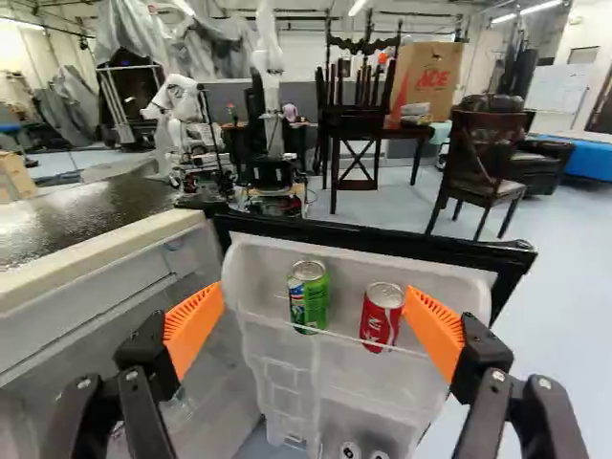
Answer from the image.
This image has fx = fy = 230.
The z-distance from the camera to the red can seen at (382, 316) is 1.0 ft.
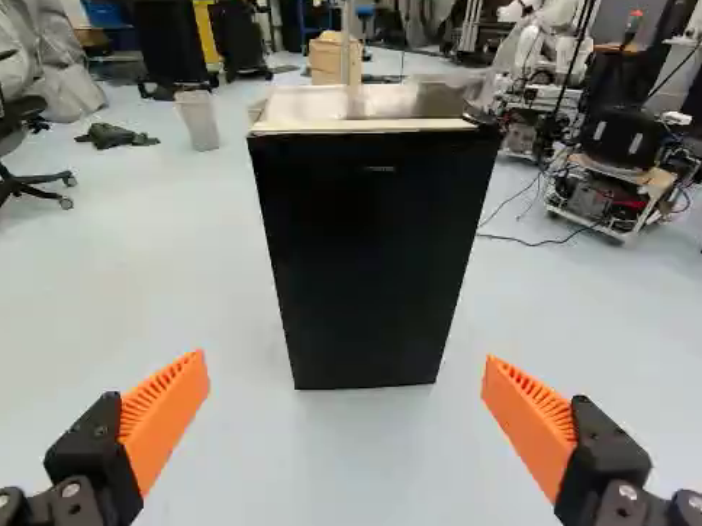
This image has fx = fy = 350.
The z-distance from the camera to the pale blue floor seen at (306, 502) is 2.7 ft.
